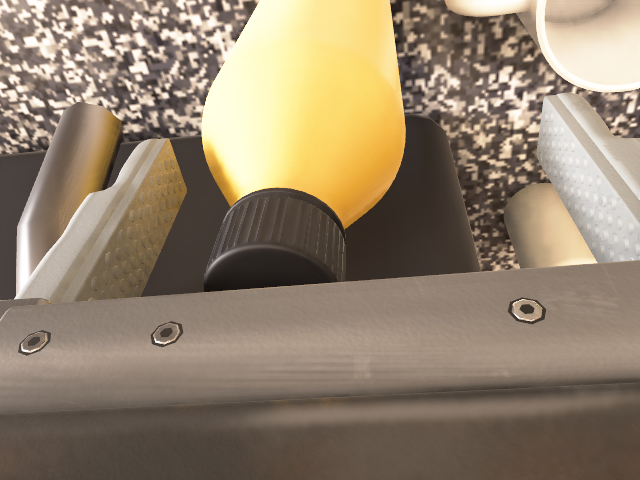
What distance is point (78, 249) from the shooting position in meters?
0.118

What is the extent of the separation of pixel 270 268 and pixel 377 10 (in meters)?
0.142

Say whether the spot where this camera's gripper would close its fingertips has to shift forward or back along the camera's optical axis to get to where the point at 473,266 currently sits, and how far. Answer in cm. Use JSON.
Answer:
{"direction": "forward", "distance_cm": 7.6}

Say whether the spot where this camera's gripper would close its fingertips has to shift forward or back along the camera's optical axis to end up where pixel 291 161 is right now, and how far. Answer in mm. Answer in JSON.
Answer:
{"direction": "back", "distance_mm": 27}

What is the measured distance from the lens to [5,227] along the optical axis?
0.304m

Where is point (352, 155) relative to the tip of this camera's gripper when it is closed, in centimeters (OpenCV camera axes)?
(-0.1, 0.6, -1.8)

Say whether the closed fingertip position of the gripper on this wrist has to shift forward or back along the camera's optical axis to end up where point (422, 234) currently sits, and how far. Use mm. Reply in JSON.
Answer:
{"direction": "forward", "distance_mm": 84}

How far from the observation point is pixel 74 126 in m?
0.231

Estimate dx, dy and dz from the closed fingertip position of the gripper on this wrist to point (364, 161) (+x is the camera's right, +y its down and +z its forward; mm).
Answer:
(3, 7, -14)

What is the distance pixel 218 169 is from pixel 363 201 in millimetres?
44

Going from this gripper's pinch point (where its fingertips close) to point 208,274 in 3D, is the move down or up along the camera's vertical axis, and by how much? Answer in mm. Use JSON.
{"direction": "down", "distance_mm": 36}

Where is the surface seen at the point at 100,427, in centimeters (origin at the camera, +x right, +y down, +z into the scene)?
(-2.7, 2.3, 6.4)

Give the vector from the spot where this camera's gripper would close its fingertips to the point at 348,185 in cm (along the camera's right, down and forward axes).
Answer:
(-0.2, 1.4, -1.9)

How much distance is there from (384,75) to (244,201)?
0.066m

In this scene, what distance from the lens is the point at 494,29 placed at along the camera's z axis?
32.5 centimetres

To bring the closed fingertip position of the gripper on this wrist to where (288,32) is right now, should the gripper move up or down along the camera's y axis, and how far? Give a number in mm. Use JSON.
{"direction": "up", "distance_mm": 34}

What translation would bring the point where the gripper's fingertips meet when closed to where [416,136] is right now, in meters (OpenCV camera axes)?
(0.049, -0.034, 0.158)

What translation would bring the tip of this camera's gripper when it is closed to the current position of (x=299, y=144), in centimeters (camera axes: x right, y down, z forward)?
(-1.5, 0.4, -2.5)

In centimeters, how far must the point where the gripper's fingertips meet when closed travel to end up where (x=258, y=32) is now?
4.8

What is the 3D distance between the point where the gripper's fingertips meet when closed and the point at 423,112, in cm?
22.0
